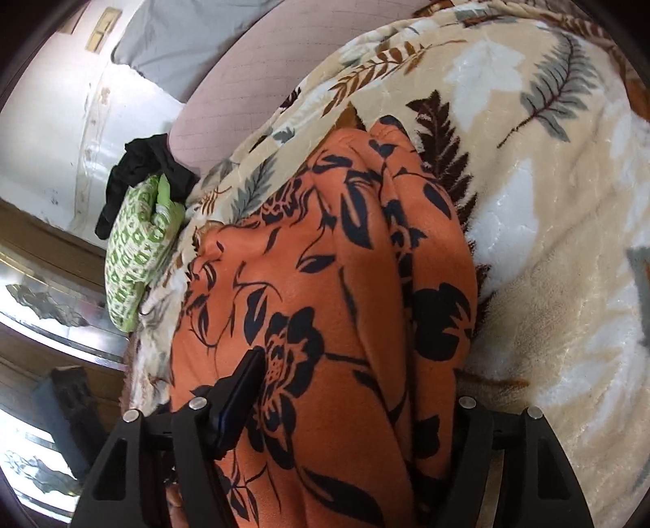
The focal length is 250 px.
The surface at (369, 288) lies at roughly 0.07 meters from the camera.
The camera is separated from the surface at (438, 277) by 0.07 meters.
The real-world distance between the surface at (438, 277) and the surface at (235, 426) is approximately 0.08 meters.
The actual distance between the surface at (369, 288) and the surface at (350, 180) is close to 0.05 meters.
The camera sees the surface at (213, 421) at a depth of 0.07 meters.
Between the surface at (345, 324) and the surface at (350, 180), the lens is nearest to the surface at (345, 324).
